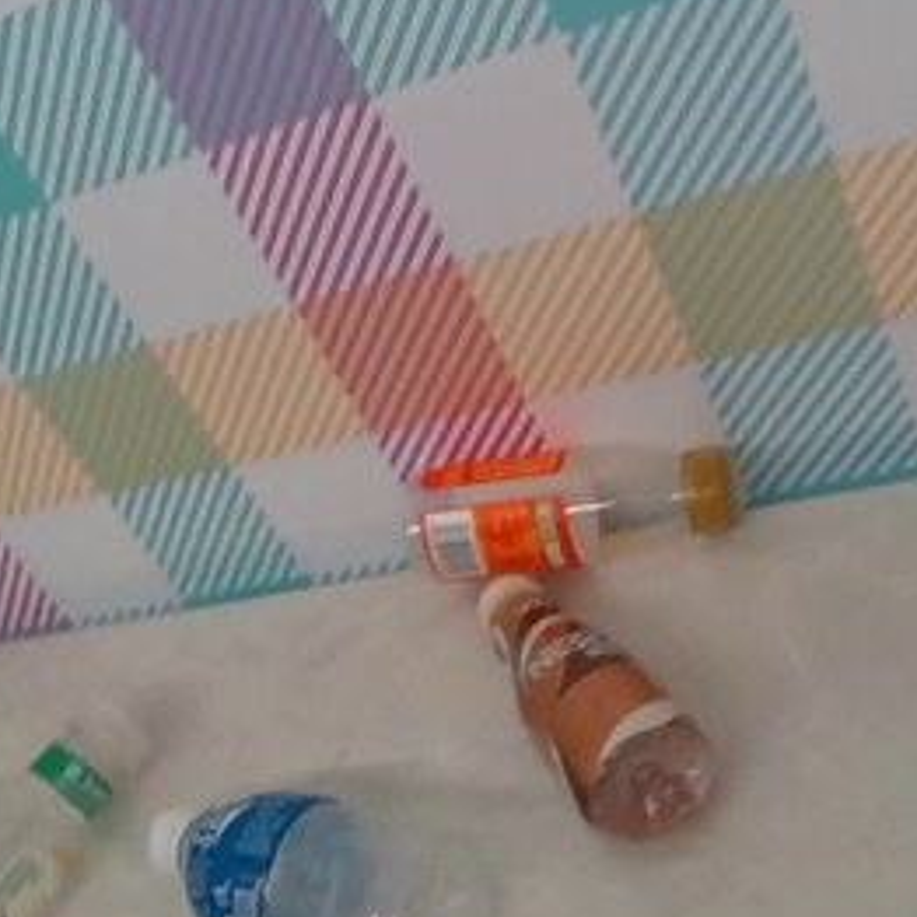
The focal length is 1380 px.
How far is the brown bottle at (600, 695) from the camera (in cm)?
55.0
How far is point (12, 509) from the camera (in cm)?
80.1
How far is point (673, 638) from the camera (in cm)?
63.3
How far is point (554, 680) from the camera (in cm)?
56.3
